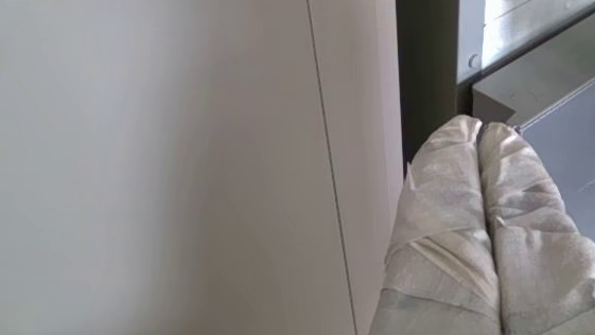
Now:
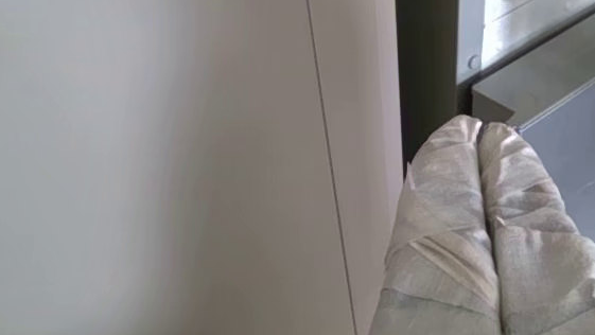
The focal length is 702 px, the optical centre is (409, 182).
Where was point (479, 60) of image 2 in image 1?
[480, 60]
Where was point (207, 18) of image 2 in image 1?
[206, 17]
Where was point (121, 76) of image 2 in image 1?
[120, 76]
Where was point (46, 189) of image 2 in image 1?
[45, 188]
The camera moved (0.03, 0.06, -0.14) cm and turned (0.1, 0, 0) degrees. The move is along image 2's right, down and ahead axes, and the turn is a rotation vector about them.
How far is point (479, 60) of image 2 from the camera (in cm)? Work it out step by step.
In image 1: (480, 60)
Lens distortion: small
Without the rotation = (480, 60) rotated by (-0.1, 0, 0) degrees = (480, 61)
Disparity in x = 480 - 479 = 1 px, too small to triangulate
Estimated depth: about 54.1 cm
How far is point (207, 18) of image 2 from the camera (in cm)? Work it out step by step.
In image 1: (206, 17)
Lens distortion: small
Without the rotation = (206, 17) rotated by (-0.1, 0, 0) degrees = (206, 18)
Disparity in x = 206 - 207 = -1 px, too small to triangulate
Estimated depth: about 37.7 cm
